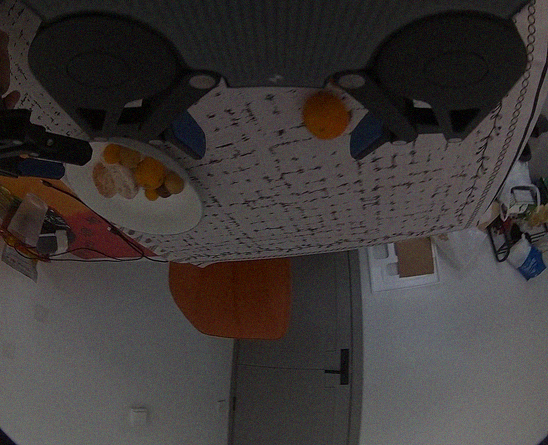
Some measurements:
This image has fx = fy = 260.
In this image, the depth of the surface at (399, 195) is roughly 314 mm.
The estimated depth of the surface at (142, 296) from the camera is 1003 mm.
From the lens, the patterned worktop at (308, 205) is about 347 mm away.
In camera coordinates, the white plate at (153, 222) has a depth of 369 mm.
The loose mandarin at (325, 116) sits 195 mm from the camera.
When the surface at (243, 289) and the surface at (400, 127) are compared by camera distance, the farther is the surface at (243, 289).
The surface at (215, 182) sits 317 mm from the camera.
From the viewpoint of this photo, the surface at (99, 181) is 284 mm away.
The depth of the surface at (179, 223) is 354 mm.
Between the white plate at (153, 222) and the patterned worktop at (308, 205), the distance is 237 mm.
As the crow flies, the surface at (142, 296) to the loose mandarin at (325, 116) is 1124 mm.
